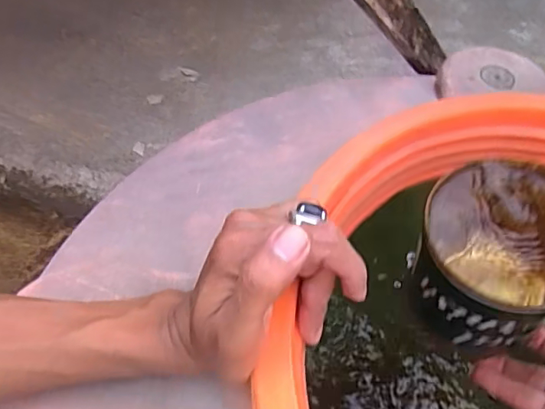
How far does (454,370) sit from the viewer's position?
56.5 centimetres

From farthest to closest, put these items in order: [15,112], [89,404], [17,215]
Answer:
[15,112]
[17,215]
[89,404]

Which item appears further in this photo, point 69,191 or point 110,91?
point 110,91

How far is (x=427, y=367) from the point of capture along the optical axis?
0.569 m

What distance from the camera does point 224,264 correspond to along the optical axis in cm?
25.3

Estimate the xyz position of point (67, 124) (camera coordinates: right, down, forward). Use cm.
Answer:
(-69.5, -27.2, 178.6)

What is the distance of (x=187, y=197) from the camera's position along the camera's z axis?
43.1cm

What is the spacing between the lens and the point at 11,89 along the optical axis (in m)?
1.933

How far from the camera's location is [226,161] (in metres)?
0.463

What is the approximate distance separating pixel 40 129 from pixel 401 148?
5.467 ft

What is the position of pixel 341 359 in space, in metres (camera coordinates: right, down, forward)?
(0.077, 0.172, 0.576)

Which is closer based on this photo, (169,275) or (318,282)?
(318,282)

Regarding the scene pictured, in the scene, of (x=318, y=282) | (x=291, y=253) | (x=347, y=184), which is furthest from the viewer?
(x=347, y=184)

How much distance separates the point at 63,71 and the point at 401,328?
1791mm

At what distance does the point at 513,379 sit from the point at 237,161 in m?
0.273

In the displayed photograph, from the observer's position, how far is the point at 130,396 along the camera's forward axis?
0.316 metres

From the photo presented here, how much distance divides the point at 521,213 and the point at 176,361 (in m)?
0.225

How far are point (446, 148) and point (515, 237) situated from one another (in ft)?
0.358

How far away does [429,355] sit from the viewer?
1.893 feet

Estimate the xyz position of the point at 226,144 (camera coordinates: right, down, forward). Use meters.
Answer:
(-0.042, -0.056, 0.486)

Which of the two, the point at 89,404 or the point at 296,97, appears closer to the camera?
the point at 89,404

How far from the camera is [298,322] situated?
0.291 metres

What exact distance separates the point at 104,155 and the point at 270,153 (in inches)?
53.29
